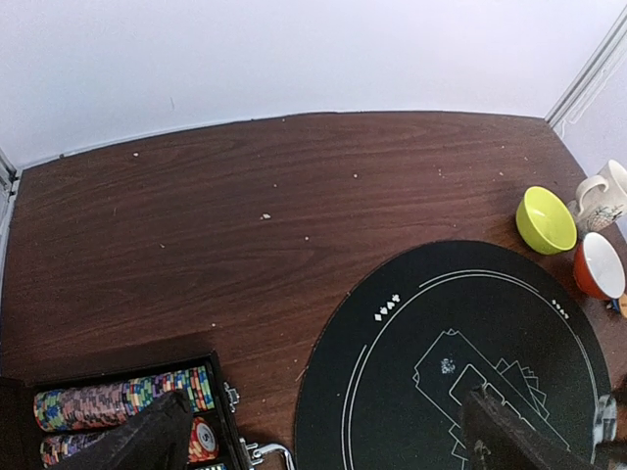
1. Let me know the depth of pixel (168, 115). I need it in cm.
41.9 cm or so.
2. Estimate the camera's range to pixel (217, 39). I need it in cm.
34.7 cm from the camera.
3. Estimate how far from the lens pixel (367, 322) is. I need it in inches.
Around 13.5 in.
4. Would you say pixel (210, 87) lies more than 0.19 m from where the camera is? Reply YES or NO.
YES
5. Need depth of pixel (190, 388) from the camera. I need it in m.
Pixel (190, 388) sits about 0.242 m away.
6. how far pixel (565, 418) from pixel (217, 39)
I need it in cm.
Looks like 67.4 cm.
